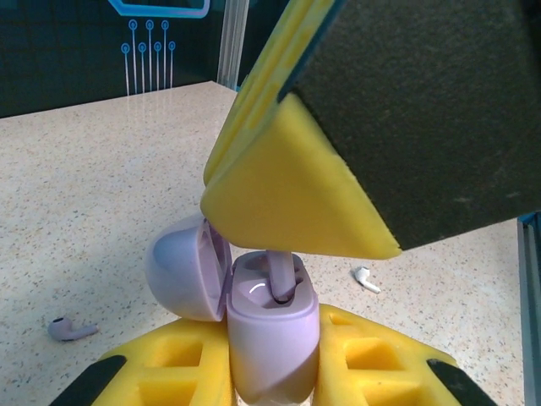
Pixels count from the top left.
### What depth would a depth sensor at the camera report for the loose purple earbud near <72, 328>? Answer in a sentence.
In camera coordinates, the loose purple earbud near <72, 328> has a depth of 25.0 centimetres.

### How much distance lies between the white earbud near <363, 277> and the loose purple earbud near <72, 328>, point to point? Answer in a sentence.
The distance of the white earbud near <363, 277> from the loose purple earbud near <72, 328> is about 26.9 centimetres.

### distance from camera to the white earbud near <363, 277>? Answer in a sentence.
Measured from the camera, the white earbud near <363, 277> is 34.8 centimetres away.

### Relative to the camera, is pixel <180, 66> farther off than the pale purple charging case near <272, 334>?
yes

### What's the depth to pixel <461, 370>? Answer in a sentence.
Pixel <461, 370> lies at roughly 6.2 centimetres from the camera.

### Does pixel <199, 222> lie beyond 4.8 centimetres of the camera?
yes

